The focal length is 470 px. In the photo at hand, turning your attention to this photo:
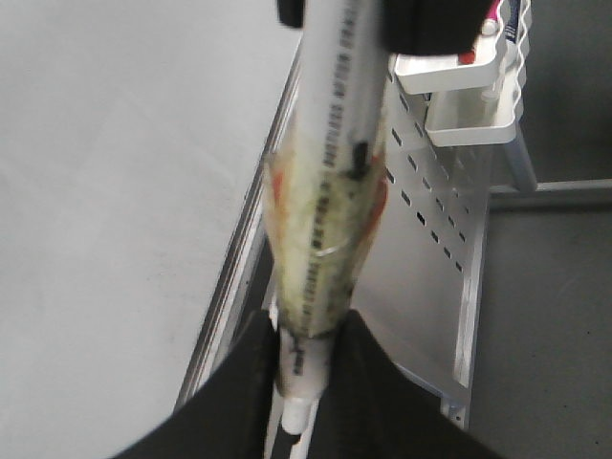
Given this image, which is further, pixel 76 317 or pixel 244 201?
pixel 244 201

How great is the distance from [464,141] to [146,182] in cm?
36.7

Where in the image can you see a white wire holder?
[468, 106]

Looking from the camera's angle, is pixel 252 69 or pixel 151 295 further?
pixel 252 69

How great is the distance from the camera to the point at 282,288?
9.1 cm

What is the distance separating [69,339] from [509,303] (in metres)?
0.925

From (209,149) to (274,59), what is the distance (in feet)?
0.232

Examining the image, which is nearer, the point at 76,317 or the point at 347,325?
the point at 347,325

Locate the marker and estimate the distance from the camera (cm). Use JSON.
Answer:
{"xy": [329, 192], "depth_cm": 7.7}

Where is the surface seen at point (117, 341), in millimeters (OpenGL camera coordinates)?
(-70, -49, -176)

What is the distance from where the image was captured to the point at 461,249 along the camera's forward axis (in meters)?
0.571

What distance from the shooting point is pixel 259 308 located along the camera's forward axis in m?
0.228

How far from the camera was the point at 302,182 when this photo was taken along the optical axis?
7.7 cm

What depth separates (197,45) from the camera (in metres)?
0.209

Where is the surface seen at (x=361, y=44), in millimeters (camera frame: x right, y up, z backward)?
(8, 23, -65)

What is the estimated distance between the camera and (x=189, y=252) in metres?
0.204

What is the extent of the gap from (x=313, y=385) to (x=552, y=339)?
0.913 m

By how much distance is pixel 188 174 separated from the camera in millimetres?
204

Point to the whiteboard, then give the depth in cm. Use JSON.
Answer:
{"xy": [114, 192], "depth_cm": 17.6}

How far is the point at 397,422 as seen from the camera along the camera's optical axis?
70 millimetres
